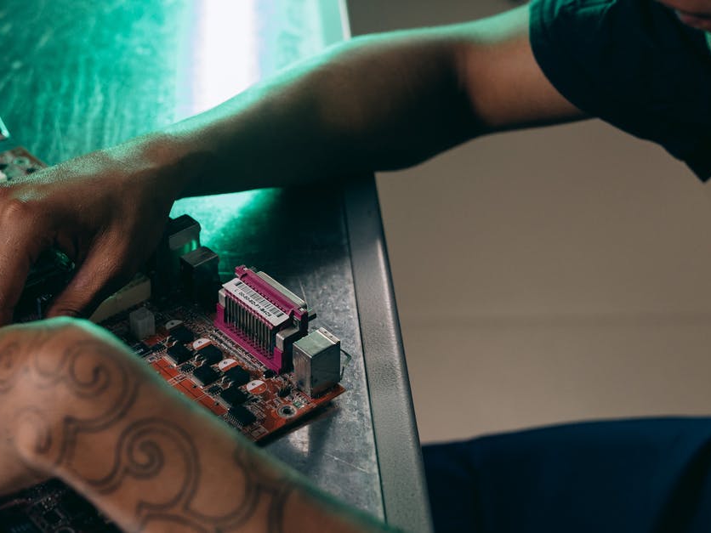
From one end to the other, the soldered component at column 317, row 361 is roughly 3cm.
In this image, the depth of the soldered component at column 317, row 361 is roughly 71cm.
